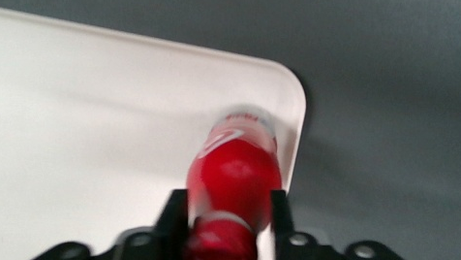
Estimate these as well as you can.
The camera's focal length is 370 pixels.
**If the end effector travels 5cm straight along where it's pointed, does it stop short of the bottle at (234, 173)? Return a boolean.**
false

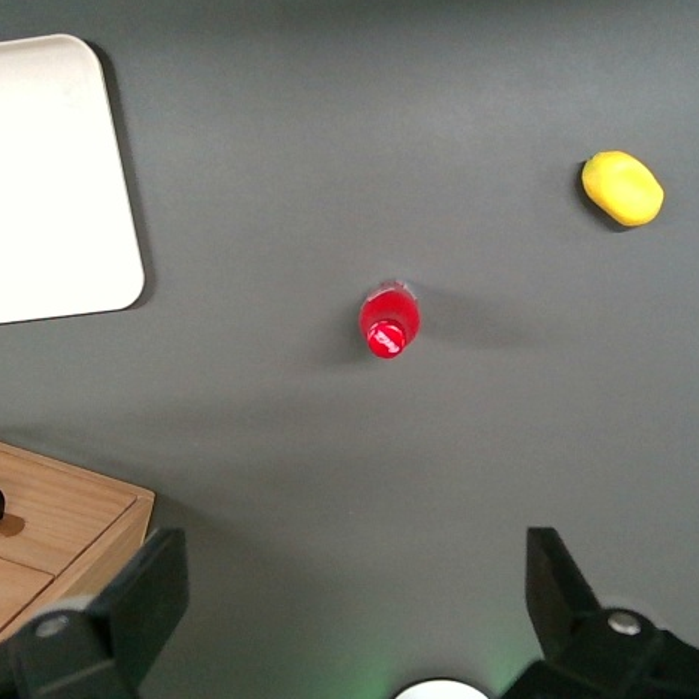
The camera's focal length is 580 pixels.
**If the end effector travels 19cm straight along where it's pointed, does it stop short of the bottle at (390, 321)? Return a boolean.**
true

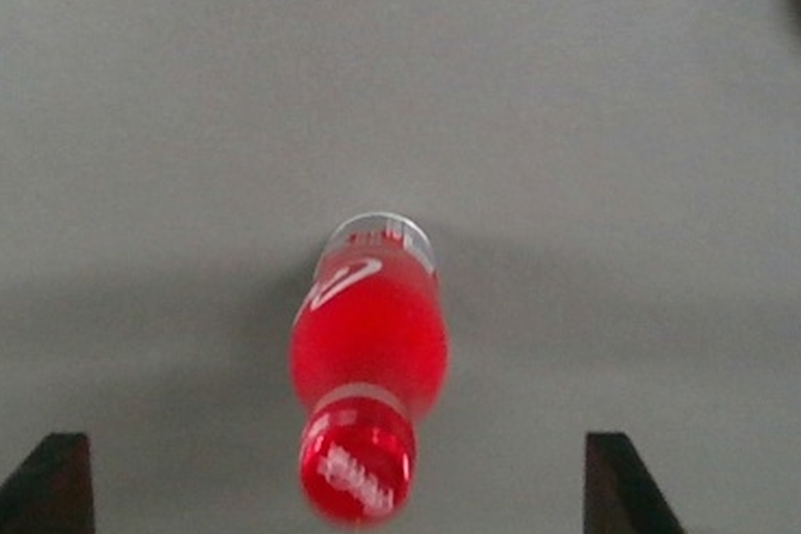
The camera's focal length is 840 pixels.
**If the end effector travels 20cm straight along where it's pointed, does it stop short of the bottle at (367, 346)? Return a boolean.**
false

